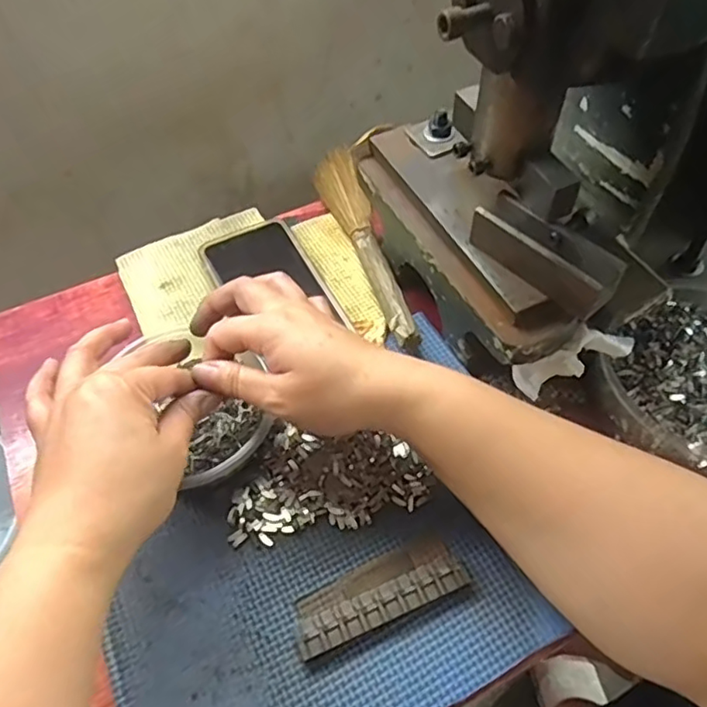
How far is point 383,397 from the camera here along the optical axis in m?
0.30

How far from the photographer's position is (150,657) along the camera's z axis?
0.33m

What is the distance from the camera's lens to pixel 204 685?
315 mm

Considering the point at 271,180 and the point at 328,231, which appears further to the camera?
the point at 271,180

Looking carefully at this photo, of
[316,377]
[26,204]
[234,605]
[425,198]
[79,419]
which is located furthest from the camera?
[26,204]

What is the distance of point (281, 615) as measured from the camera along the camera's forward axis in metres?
0.33

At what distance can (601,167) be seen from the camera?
0.42m

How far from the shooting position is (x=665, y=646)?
0.943 feet

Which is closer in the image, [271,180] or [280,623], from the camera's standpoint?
[280,623]

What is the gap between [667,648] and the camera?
28.8 centimetres

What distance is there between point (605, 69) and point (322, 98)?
0.40 meters

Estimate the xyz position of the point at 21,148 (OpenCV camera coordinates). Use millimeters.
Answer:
(-321, -198, 578)

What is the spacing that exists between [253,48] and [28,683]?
0.55m

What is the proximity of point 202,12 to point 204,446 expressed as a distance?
0.40m

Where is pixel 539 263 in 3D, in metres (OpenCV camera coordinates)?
(0.108, -0.052, 0.347)

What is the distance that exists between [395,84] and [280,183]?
0.541ft

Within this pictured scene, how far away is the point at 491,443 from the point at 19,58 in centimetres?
51.8

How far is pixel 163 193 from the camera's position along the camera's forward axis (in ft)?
2.13

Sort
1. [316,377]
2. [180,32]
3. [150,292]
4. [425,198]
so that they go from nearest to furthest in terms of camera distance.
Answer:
[316,377] < [425,198] < [150,292] < [180,32]

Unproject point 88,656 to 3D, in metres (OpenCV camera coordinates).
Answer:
(-0.104, 0.119, 0.236)

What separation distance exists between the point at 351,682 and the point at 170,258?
0.35 meters

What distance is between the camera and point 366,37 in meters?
0.59

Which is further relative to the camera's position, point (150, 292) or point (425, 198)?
point (150, 292)
